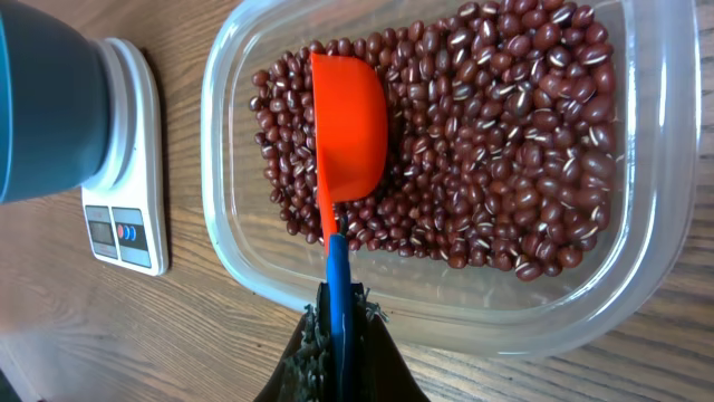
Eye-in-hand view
Estimate the camera's range to the surface at 398,242. 0.160 m
Could you tell me how far apart the surface at 473,371 and the surface at 95,172 really are? 0.337 m
How far is the surface at 605,385 from where the picture was taken? 0.136 m
If I drew a straight line from the surface at 398,242 to the surface at 619,314, how long would it be? 0.084 m
delta depth the surface at 66,133 vs the surface at 311,154? 0.104 m
